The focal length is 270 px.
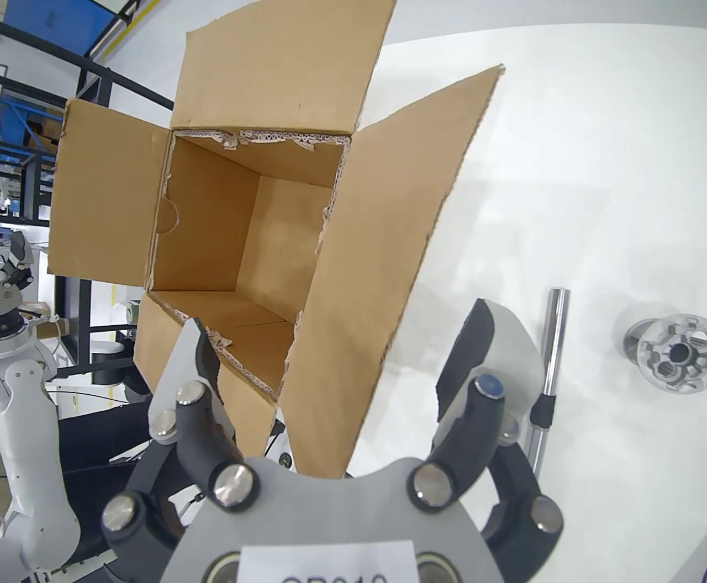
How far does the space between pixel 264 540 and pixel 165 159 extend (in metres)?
0.44

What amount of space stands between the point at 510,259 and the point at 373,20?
9.67 inches

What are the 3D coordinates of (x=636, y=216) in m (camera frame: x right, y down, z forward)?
(0.261, -0.064, 0.221)

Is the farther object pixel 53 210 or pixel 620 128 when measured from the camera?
pixel 53 210

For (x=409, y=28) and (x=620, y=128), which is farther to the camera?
(x=409, y=28)

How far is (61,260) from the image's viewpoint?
1.091ft

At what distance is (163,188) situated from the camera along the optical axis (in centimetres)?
36.9

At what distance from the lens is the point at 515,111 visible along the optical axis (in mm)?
271

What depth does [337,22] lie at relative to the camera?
0.20 m

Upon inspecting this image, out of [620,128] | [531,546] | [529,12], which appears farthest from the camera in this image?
[529,12]

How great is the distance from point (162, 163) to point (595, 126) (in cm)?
50.6

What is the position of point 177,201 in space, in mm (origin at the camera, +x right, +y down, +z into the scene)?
(-246, -124, 384)

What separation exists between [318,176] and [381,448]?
37.1 cm

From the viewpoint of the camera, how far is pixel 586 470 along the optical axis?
9.40 inches

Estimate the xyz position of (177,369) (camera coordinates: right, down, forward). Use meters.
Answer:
(-0.058, 0.029, 0.092)

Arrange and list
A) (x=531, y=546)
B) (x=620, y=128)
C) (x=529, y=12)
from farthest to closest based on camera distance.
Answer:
(x=529, y=12) → (x=620, y=128) → (x=531, y=546)

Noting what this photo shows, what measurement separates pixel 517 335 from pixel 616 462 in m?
0.29

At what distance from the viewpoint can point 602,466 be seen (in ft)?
0.76

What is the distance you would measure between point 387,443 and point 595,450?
22.4cm

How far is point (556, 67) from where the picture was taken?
24.9cm

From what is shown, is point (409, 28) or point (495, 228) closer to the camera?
point (495, 228)

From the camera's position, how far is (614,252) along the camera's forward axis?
0.23 m

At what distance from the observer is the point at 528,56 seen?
0.26m
